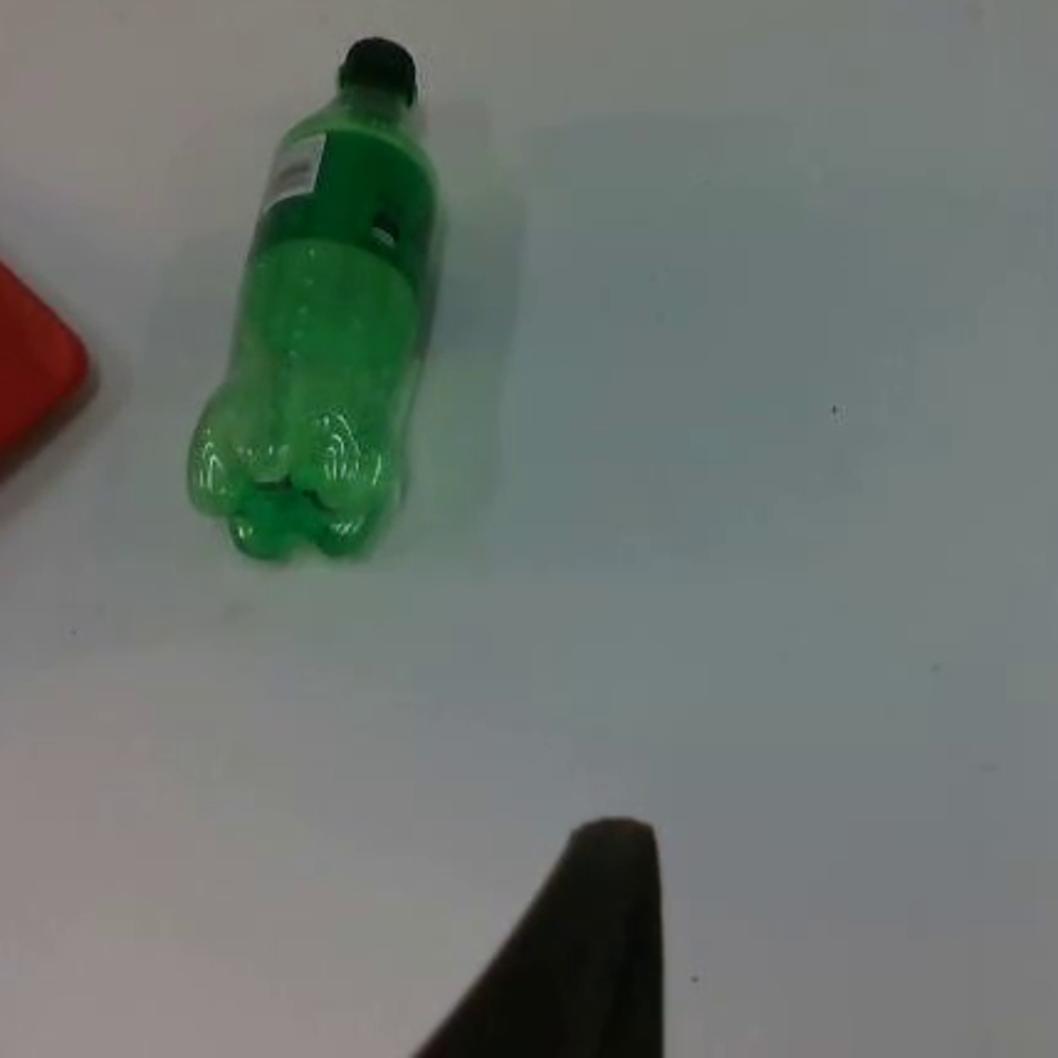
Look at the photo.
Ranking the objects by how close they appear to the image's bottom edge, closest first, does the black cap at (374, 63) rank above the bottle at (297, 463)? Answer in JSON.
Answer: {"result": "no"}
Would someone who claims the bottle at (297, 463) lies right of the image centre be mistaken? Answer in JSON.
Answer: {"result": "yes"}
